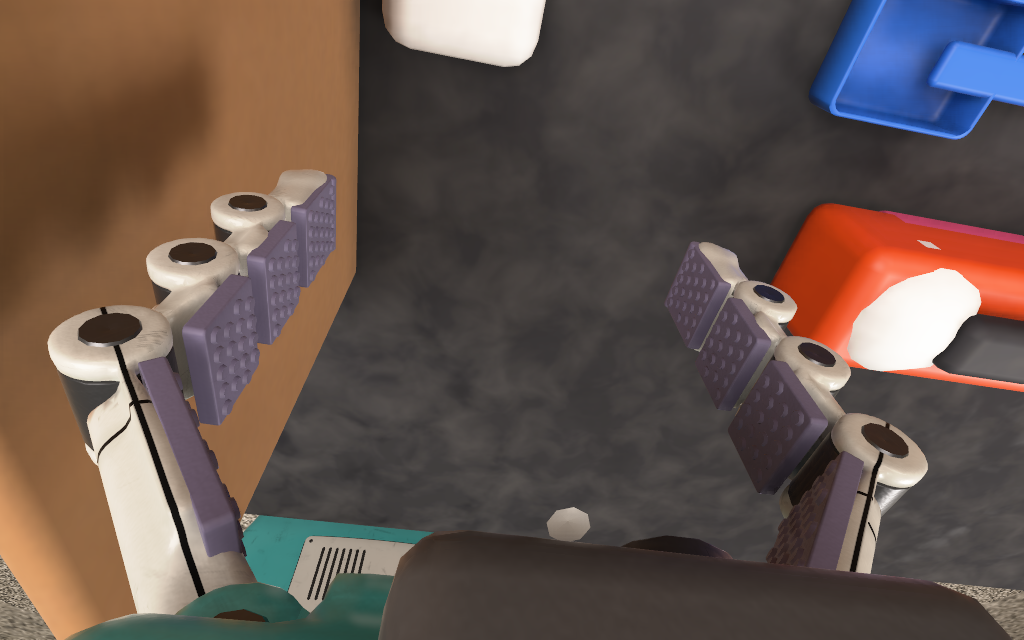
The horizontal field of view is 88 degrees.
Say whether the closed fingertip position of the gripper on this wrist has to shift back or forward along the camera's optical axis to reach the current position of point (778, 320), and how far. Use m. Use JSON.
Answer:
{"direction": "back", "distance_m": 0.020}

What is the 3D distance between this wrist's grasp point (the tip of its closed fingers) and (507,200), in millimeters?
245

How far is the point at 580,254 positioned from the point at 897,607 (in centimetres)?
39.1

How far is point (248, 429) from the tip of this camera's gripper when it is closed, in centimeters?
15.2

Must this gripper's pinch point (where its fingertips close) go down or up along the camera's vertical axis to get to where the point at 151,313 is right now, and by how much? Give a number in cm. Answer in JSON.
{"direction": "down", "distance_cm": 1.7}

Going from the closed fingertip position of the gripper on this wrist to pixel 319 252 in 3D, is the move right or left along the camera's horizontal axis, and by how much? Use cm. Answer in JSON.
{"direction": "left", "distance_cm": 5.1}

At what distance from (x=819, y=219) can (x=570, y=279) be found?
18.0 centimetres

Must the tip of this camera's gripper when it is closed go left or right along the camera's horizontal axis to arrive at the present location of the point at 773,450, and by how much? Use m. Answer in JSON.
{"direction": "right", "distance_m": 0.051}

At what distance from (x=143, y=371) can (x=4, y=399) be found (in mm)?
48

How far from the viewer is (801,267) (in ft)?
1.25

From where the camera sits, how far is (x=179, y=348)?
9.1 centimetres

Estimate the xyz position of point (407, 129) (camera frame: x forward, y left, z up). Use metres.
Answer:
(0.355, 0.070, 0.128)

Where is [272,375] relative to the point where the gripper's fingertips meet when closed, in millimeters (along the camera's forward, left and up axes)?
(99, 112, -44)

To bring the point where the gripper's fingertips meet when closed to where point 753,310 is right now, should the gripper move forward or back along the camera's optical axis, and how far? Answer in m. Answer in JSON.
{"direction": "back", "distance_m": 0.019}

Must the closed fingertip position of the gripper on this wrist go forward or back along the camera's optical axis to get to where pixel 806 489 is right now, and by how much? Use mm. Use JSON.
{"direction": "back", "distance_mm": 48}

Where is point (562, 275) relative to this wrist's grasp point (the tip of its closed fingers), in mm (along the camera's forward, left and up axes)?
(272, -40, 17)

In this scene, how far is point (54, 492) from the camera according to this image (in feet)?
0.38

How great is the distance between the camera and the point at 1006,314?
336 millimetres

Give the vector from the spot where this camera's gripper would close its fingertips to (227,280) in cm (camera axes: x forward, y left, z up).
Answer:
(-5.3, 5.2, -1.1)

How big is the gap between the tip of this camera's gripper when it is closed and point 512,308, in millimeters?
290
